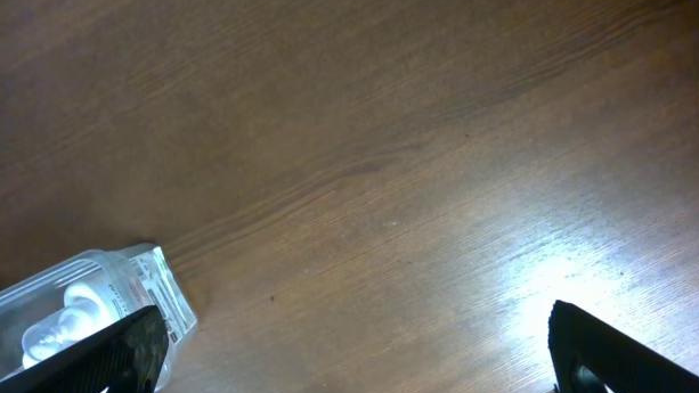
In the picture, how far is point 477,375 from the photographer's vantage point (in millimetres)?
410

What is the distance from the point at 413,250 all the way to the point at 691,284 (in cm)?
30.1

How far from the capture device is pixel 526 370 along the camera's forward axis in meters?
0.410

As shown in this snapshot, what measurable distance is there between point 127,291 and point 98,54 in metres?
0.253

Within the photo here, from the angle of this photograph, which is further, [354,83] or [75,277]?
[354,83]

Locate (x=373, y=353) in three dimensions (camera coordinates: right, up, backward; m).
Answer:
(0.026, -0.173, -0.408)

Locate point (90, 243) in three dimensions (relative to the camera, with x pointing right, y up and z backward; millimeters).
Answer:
(-283, -51, -397)

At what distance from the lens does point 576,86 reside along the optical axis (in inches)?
15.07

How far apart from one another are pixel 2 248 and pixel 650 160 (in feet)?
2.310

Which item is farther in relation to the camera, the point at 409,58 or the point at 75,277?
the point at 409,58

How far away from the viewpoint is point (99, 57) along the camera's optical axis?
1.248 ft

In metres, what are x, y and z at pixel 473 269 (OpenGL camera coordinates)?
(0.133, -0.078, -0.400)

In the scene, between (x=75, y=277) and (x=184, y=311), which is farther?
(x=184, y=311)

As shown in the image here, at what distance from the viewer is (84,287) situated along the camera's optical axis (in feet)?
0.979

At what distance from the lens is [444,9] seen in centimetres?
37.6

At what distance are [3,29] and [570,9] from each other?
0.589 m

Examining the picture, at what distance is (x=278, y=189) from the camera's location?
0.392 m

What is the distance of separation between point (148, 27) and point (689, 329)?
66.1 cm

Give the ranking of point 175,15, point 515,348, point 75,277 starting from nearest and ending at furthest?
1. point 75,277
2. point 175,15
3. point 515,348

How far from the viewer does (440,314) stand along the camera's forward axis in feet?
1.326

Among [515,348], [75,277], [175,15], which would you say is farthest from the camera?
[515,348]

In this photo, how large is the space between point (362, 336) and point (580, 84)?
13.87 inches

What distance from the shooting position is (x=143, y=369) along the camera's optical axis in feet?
0.275
